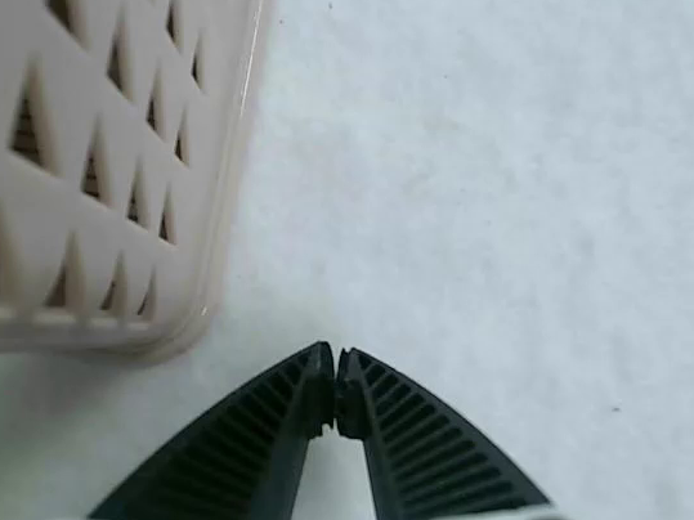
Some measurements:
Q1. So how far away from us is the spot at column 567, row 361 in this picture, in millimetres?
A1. About 136 mm from the camera.

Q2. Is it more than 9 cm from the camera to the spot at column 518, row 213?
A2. Yes

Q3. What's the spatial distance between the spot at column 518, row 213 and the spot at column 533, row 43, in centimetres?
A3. 4.3 cm or so.

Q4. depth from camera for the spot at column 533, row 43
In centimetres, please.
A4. Its depth is about 14.5 cm.

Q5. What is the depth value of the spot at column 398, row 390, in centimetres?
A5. About 10.9 cm from the camera.

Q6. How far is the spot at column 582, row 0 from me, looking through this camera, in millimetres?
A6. Somewhere near 147 mm.

